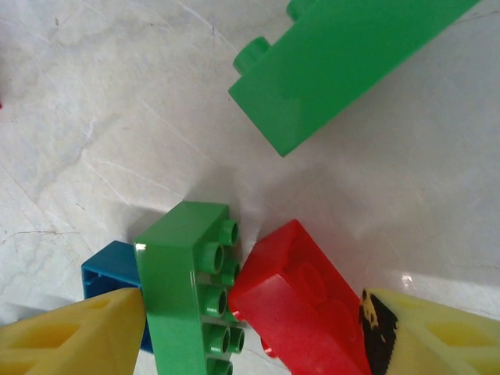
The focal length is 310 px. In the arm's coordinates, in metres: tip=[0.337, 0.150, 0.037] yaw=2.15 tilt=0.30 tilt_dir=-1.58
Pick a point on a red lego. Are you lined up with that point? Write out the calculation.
Red lego: at (289, 292)
Spot straight below the gripper: (251, 304)
Offset right in the picture ≈ 0.012 m
Offset up in the picture ≈ 0.011 m
Picture right, in the arm's axes = (cos(yaw), sin(yaw)) = (cos(2.15), sin(2.15)) = (-0.547, 0.837)
Picture up, in the arm's axes = (-sin(yaw), cos(yaw)) = (-0.837, -0.547)
Move = offset right · picture right + offset up · picture up = 0.012 · (-0.547, 0.837) + 0.011 · (-0.837, -0.547) = (-0.016, 0.004) m
Target = tip + move = (0.337, 0.150) + (-0.016, 0.004) = (0.321, 0.154) m
Length of the move = √((-0.016)² + 0.004²) = 0.016 m
Lined up (within 0.02 m)? 0.016 < 0.02, so yes
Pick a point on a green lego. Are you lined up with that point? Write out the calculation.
Green lego: at (342, 44)
Spot straight below the gripper: (251, 304)
Offset right in the picture ≈ 0.020 m
Offset up in the picture ≈ 0.069 m
Picture right, in the arm's axes = (cos(yaw), sin(yaw)) = (cos(2.15), sin(2.15)) = (-0.547, 0.837)
Picture up, in the arm's axes = (-sin(yaw), cos(yaw)) = (-0.837, -0.547)
Move = offset right · picture right + offset up · picture up = 0.020 · (-0.547, 0.837) + 0.069 · (-0.837, -0.547) = (-0.069, -0.021) m
Target = tip + move = (0.337, 0.150) + (-0.069, -0.021) = (0.268, 0.129) m
Length of the move = √((-0.069)² + (-0.021)²) = 0.072 m
Lined up (within 0.02 m)? 0.072 ≥ 0.02, so no
